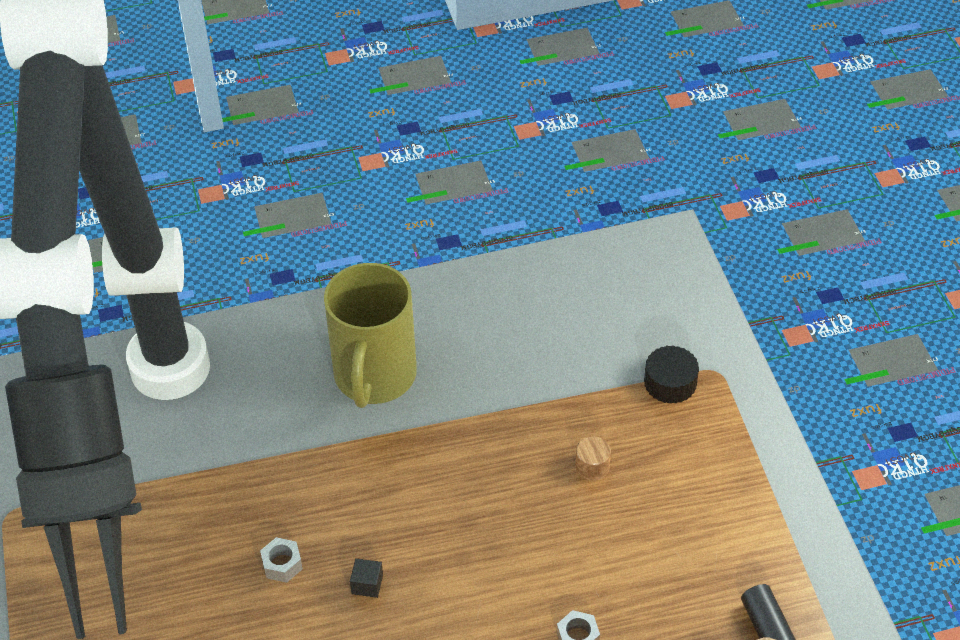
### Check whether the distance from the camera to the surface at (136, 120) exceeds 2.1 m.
Yes.

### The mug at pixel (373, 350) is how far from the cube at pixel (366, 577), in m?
0.21

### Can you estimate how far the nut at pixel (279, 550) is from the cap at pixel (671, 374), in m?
0.40

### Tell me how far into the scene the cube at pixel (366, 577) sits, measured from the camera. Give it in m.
1.45

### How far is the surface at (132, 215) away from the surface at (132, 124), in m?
1.82

